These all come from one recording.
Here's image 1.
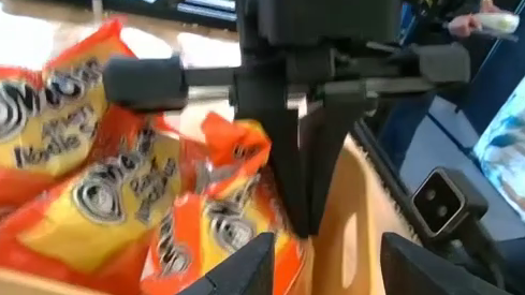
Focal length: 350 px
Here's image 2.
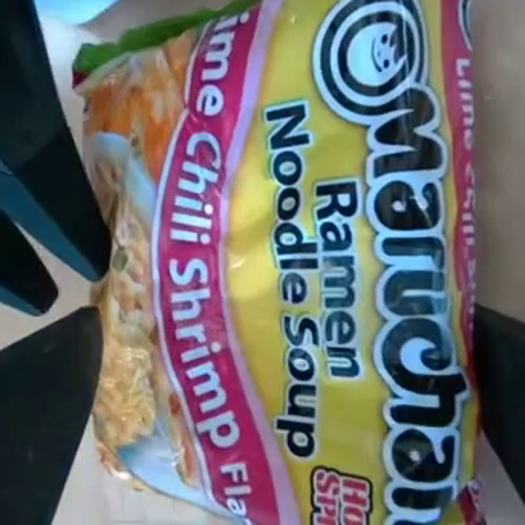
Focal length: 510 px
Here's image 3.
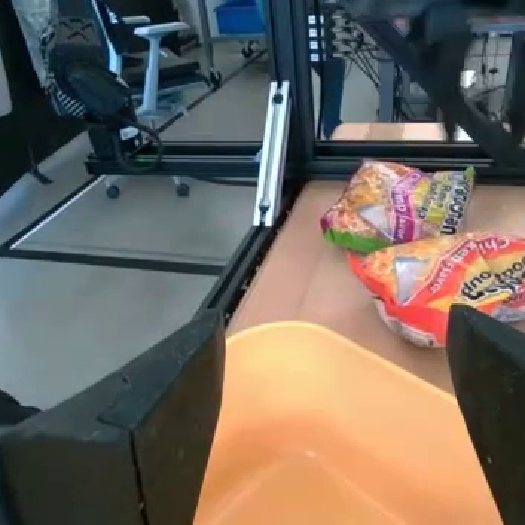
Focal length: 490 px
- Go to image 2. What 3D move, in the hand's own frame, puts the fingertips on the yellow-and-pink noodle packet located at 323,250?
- Travel 0.6 centimeters to the right, 2.4 centimeters up and 1.1 centimeters back.
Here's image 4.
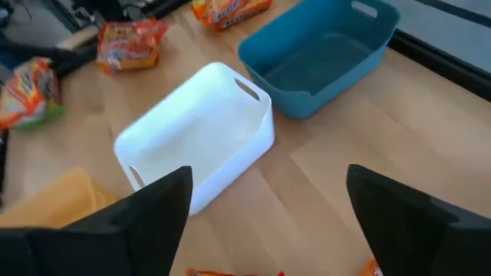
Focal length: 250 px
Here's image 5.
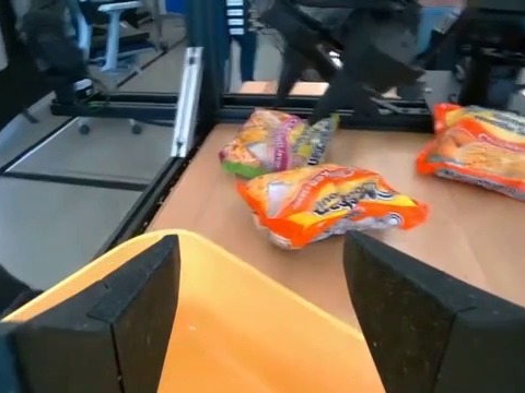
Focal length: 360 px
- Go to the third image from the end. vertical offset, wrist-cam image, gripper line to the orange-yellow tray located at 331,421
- Just 9.4 centimeters down.
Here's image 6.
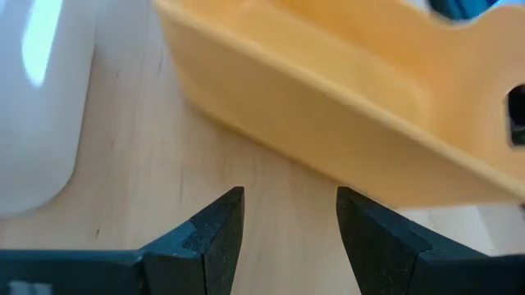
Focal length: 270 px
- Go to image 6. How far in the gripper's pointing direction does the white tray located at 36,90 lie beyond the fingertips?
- Around 4.7 centimeters to go.
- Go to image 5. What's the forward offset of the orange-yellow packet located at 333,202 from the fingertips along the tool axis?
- Close to 16.4 centimeters.
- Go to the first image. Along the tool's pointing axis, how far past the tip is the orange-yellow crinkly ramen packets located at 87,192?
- Something like 3.1 centimeters.
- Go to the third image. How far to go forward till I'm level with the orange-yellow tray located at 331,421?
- 8.7 centimeters forward.
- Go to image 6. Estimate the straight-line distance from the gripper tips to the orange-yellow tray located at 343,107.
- 4.2 centimeters, roughly.
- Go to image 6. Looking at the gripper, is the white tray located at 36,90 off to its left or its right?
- Confirmed: left.
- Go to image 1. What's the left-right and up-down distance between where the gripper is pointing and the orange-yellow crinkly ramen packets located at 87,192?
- The move is 9.2 centimeters to the left and 0.6 centimeters up.
